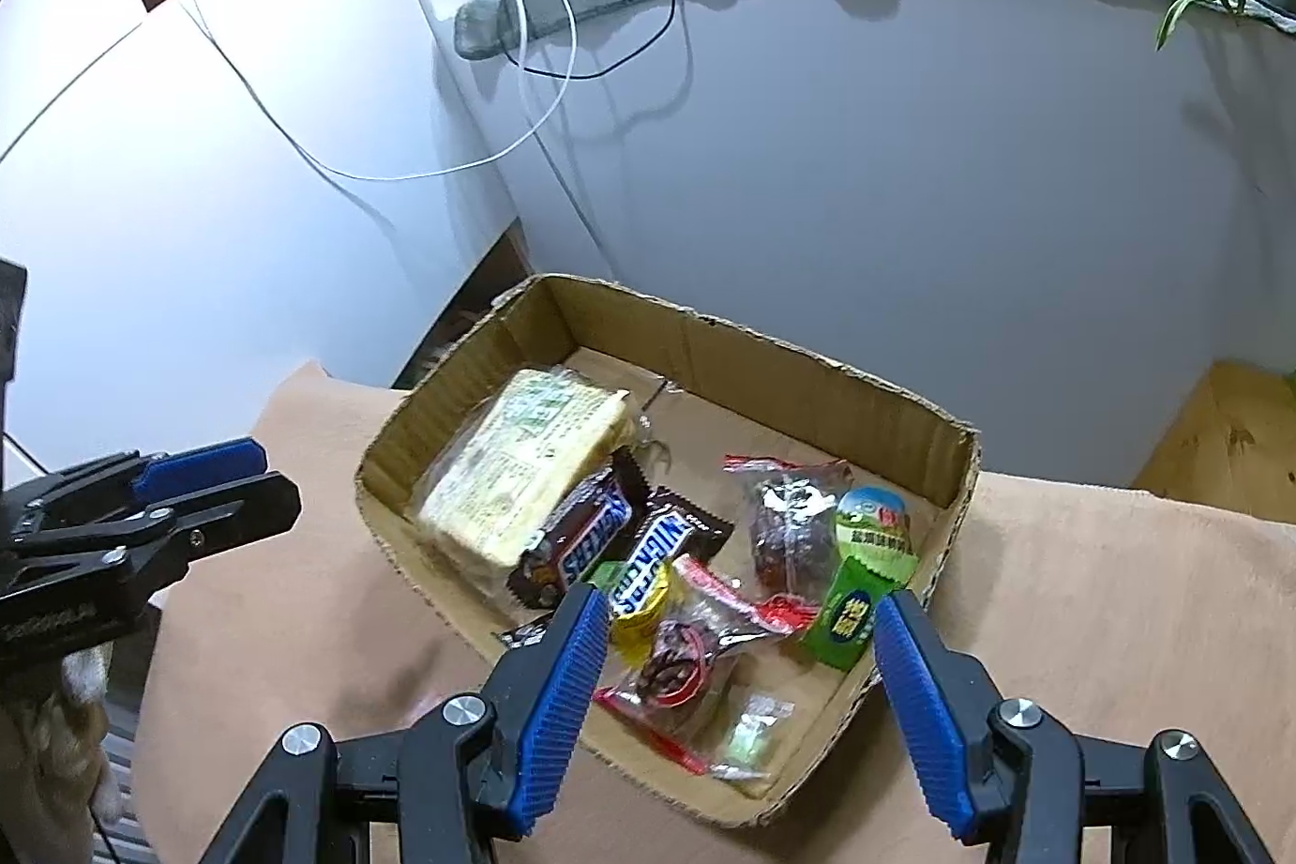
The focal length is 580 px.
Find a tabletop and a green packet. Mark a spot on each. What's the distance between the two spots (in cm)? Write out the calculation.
Tabletop: at (1107, 553), depth ≈ 23.0 cm
Green packet: at (864, 577), depth ≈ 21.4 cm
Offset in the image plane ≈ 12.7 cm
Depth offset = 23.0 - 21.4 = 1.6 cm
Straight-line distance = √(offset in the image plane² + depth offset²) = √(12.7² + 1.6²) = 12.8 cm
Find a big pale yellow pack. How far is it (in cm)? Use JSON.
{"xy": [526, 460], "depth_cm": 26.4}
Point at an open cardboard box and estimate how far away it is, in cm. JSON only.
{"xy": [788, 371], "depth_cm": 25.3}
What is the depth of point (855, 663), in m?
0.220
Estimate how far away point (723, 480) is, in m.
0.283
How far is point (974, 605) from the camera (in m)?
0.232
